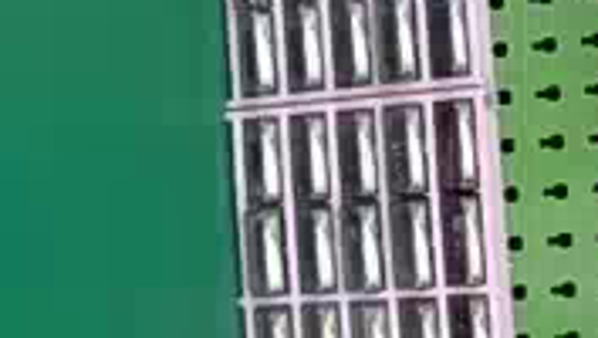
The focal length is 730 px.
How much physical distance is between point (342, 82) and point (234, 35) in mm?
107

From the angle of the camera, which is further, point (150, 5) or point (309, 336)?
point (309, 336)

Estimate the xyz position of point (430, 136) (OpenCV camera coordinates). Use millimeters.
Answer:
(108, -26, 592)

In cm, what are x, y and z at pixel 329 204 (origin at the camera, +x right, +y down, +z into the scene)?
(2.8, 3.0, 62.2)

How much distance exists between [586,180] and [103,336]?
0.465 metres

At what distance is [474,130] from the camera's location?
1.904 feet

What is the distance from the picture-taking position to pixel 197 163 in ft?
1.991

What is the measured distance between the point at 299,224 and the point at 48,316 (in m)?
0.241

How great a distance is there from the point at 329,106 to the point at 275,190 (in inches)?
3.36

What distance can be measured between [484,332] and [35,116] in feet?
1.189

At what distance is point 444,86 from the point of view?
1.940 feet

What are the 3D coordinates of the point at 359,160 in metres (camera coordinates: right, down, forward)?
(0.053, -0.007, 0.616)

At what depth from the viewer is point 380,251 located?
0.607 metres

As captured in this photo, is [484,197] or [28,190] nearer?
[28,190]

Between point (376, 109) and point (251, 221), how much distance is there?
0.144 metres

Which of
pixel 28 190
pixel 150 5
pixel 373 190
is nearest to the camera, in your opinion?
pixel 28 190

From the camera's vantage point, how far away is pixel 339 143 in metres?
0.621

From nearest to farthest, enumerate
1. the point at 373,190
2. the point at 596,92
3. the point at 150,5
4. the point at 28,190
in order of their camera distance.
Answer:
the point at 28,190 < the point at 150,5 < the point at 373,190 < the point at 596,92

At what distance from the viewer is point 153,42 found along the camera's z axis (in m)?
0.562

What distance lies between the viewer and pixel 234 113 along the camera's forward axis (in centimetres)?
65.8

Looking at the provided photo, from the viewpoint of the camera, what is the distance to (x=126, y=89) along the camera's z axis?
0.526 metres

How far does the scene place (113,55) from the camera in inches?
20.19
